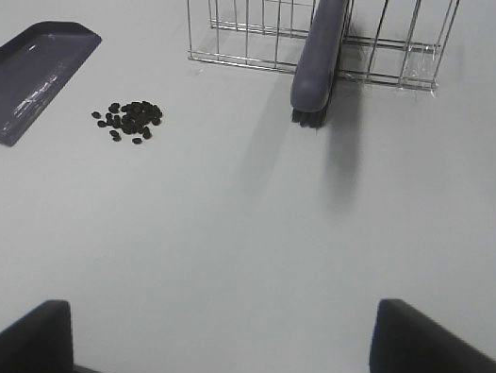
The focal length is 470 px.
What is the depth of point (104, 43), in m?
0.632
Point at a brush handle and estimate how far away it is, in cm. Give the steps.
Location: (314, 75)
Edges: (302, 50), (336, 58)
Size in the image = sqrt((336 - 302)**2 + (58 - 50)**2) = 35 px
Physical size ~ 2.7 cm
Distance from the camera = focal length * physical size / size in the image = 470 * 2.7 / 35 = 36.3 cm
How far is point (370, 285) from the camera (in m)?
0.385
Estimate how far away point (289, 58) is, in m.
0.597
